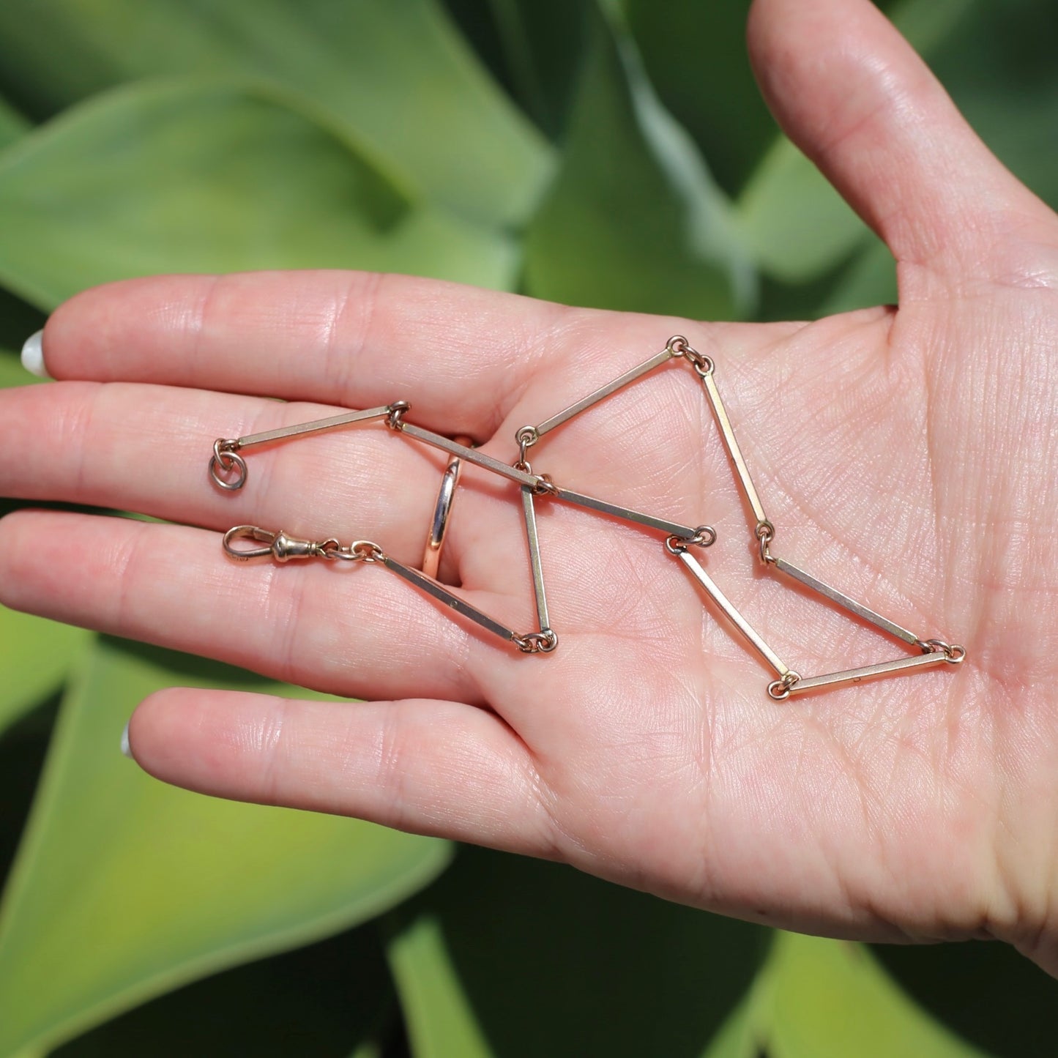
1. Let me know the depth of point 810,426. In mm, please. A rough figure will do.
About 203 mm
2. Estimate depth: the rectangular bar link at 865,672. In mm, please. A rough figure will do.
About 193 mm
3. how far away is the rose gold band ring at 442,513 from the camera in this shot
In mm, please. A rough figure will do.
About 205 mm
